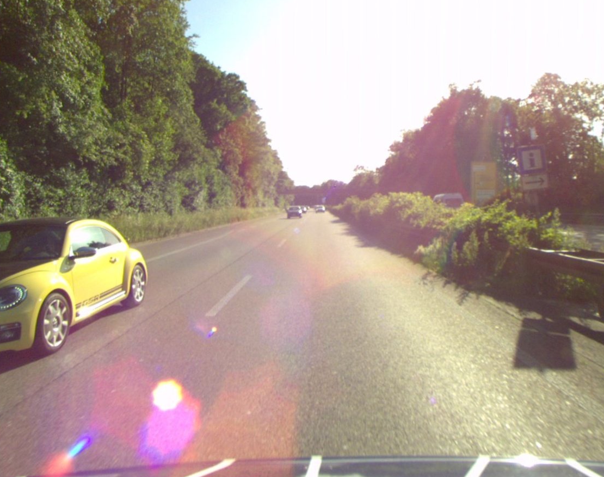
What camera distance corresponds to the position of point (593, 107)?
49.4m

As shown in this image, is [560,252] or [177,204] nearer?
[560,252]

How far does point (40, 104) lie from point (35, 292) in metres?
17.4

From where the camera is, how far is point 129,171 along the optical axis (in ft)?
92.6

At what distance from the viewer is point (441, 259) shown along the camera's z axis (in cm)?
1255

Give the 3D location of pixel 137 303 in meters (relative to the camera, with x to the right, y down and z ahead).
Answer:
(-2.60, 1.01, 8.07)

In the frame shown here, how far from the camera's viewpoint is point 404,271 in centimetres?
1179

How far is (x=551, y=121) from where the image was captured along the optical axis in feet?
156

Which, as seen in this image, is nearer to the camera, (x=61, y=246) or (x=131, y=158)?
(x=61, y=246)

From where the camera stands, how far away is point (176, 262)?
50.2ft

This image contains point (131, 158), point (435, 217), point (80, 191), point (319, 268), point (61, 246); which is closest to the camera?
point (61, 246)

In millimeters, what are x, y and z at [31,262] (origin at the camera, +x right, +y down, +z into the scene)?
(-3478, 298, 6558)

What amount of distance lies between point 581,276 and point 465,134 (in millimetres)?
56175

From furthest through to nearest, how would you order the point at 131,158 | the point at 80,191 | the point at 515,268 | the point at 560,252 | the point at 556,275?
1. the point at 131,158
2. the point at 80,191
3. the point at 515,268
4. the point at 560,252
5. the point at 556,275

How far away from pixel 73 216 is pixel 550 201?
37.3 meters

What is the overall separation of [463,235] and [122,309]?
7.83 m

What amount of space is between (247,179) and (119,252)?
233 feet

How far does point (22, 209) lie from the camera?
18.8 meters

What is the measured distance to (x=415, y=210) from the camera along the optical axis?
58.0 feet

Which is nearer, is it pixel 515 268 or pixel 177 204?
pixel 515 268

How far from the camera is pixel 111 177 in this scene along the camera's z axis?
28.1 m

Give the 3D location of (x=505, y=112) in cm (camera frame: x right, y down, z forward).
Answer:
(2463, -1525, 5806)

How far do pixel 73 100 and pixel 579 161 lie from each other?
143ft
